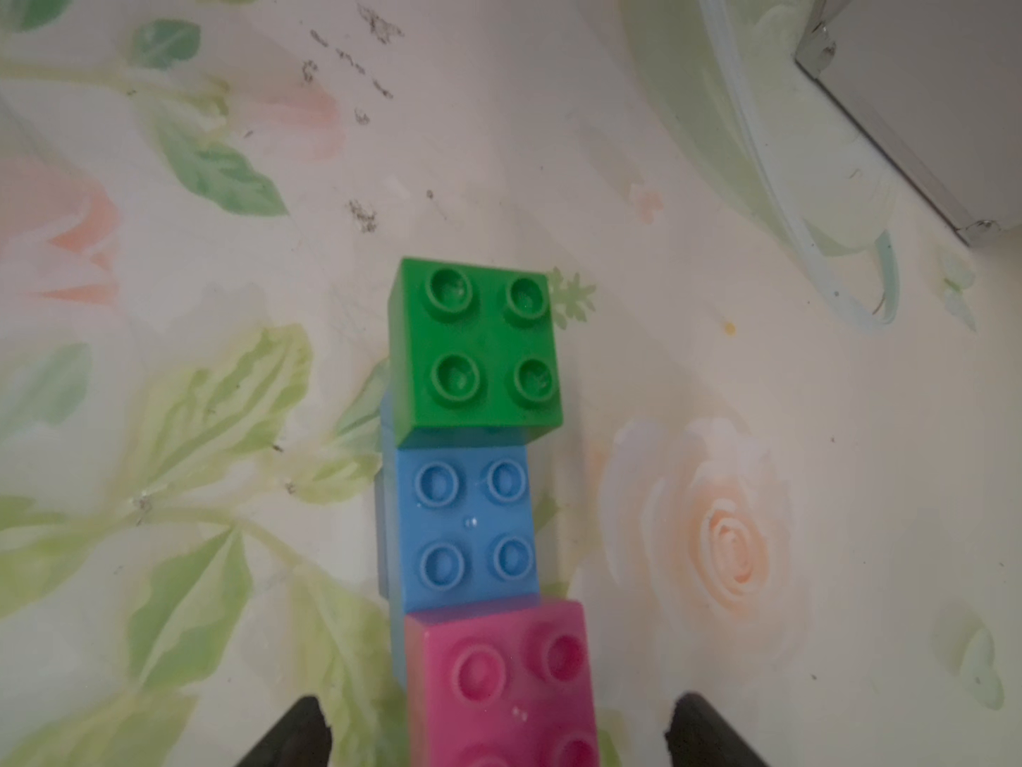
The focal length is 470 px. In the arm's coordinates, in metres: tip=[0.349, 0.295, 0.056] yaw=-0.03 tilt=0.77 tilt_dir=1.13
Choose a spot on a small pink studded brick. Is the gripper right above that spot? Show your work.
Small pink studded brick: at (499, 667)
Where the gripper would land: (501, 711)
Error right in the picture ≈ -0.004 m
Error up in the picture ≈ 0.010 m
Picture right, in the arm's axes = (cos(yaw), sin(yaw)) = (cos(-0.03), sin(-0.03)) = (1.000, -0.030)
Picture up, in the arm's axes = (-sin(yaw), cos(yaw)) = (0.030, 1.000)
Move = error right * picture right + error up * picture up = -0.004 * (1.000, -0.030) + 0.010 * (0.030, 1.000) = (-0.004, 0.010) m
New position = tip + move = (0.349, 0.295) + (-0.004, 0.010) = (0.345, 0.305) m
Distance to move = sqrt((-0.004)^2 + 0.010^2) = 0.011 m
Lined up (within 0.02 m)? 0.011 < 0.02, so yes
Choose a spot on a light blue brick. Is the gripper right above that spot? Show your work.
Light blue brick: at (457, 518)
Where the gripper would land: (501, 711)
Error right in the picture ≈ -0.008 m
Error up in the picture ≈ 0.037 m
Picture right, in the arm's axes = (cos(yaw), sin(yaw)) = (cos(-0.03), sin(-0.03)) = (1.000, -0.030)
Picture up, in the arm's axes = (-sin(yaw), cos(yaw)) = (0.030, 1.000)
Move = error right * picture right + error up * picture up = -0.008 * (1.000, -0.030) + 0.037 * (0.030, 1.000) = (-0.007, 0.037) m
New position = tip + move = (0.349, 0.295) + (-0.007, 0.037) = (0.342, 0.332) m
Distance to move = sqrt((-0.007)^2 + 0.037^2) = 0.038 m
Lined up (within 0.02 m)? 0.038 >= 0.02, so no
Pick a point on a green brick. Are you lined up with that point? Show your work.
Green brick: at (471, 318)
Where the gripper would land: (501, 711)
Error right in the picture ≈ -0.011 m
Error up in the picture ≈ 0.075 m
Picture right, in the arm's axes = (cos(yaw), sin(yaw)) = (cos(-0.03), sin(-0.03)) = (1.000, -0.030)
Picture up, in the arm's axes = (-sin(yaw), cos(yaw)) = (0.030, 1.000)
Move = error right * picture right + error up * picture up = -0.011 * (1.000, -0.030) + 0.075 * (0.030, 1.000) = (-0.009, 0.075) m
New position = tip + move = (0.349, 0.295) + (-0.009, 0.075) = (0.340, 0.370) m
Distance to move = sqrt((-0.009)^2 + 0.075^2) = 0.076 m
Lined up (within 0.02 m)? 0.076 >= 0.02, so no
